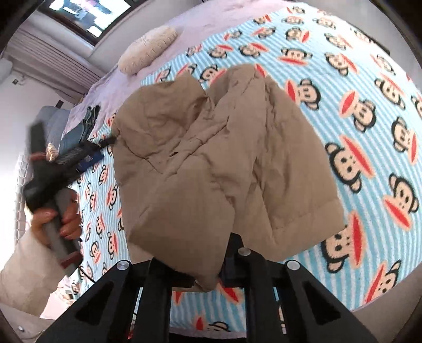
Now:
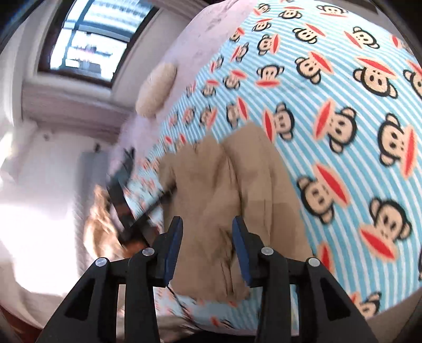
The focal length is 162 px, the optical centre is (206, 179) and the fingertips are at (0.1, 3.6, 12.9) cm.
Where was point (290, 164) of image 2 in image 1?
[317, 129]
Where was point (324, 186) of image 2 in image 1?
[351, 156]
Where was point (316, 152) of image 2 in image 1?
[341, 125]
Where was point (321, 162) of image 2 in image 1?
[347, 135]
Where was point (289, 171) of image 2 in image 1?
[317, 135]
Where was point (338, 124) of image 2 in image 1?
[361, 110]
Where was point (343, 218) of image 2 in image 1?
[369, 188]
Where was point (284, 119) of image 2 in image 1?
[310, 92]
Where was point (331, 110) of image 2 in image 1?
[356, 98]
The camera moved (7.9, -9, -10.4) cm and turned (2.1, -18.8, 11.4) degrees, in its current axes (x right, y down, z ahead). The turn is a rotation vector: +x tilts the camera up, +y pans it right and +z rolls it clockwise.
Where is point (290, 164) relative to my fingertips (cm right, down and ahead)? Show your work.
Match in image 1: (317, 129)
Lens distortion: too large to triangulate
Estimated depth ≈ 25.4 cm
Right of the camera ≈ 14.5 cm
Down from the camera ≈ -2.7 cm
Offset = (right, down, depth) - fingertips = (14.5, -2.7, 25.4) - (0.1, 3.6, 12.9) = (14.4, -6.3, 12.5) cm
Between the fingers? no
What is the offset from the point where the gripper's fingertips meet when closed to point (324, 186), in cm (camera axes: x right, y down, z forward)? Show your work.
Match in image 1: (351, 156)
Lens distortion: too large to triangulate
Estimated depth ≈ 20.1 cm
Right of the camera ≈ 18.0 cm
Down from the camera ≈ 1.1 cm
Offset = (right, down, depth) - fingertips = (18.0, 1.1, 20.1) - (0.1, 3.6, 12.9) = (17.9, -2.5, 7.2) cm
Between the fingers? no
